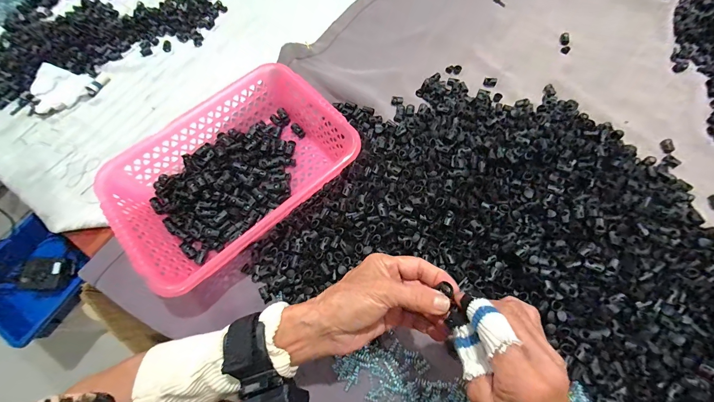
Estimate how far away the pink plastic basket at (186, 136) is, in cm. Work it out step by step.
Edge pixels: (122, 248), (328, 101)
Actual size ≈ 36.0 cm
Size in pixels = sqrt((328 - 122)^2 + (248 - 101)^2) = 253 px
Focal length ≈ 300 px
Depth = focal length * actual size / size in pixels = 300 * 36.0 / 253 = 42.7 cm
